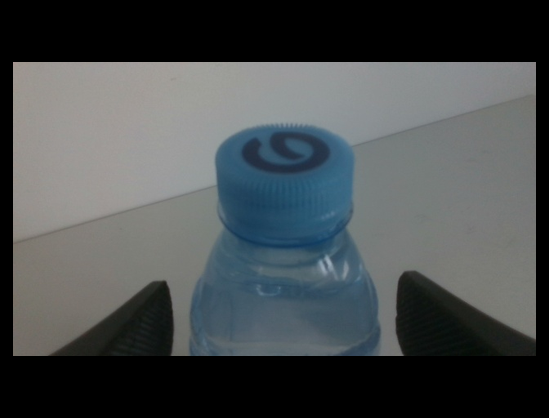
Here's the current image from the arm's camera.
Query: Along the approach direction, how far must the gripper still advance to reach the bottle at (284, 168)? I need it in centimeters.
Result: 25.9
